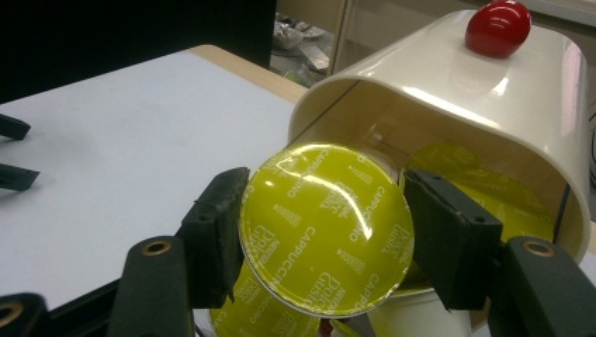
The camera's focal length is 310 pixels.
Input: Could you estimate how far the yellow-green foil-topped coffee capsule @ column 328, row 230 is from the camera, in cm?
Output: 8.6 cm
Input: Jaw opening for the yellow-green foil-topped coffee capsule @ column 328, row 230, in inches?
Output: 2.0 in
